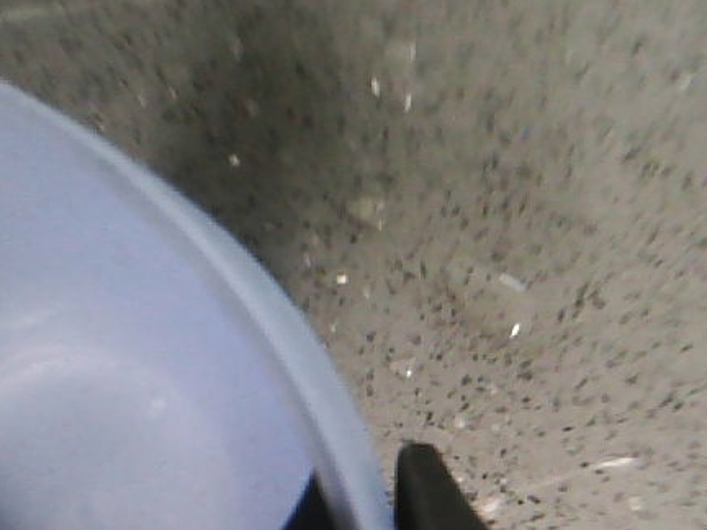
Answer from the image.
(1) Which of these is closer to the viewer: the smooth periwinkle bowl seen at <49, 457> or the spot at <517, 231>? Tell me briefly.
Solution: The smooth periwinkle bowl seen at <49, 457>, it seems.
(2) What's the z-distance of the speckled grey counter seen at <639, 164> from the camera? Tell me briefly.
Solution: I'd say 20.8 centimeters.
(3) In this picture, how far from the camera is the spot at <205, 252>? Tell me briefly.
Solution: It's roughly 14.0 centimeters from the lens.
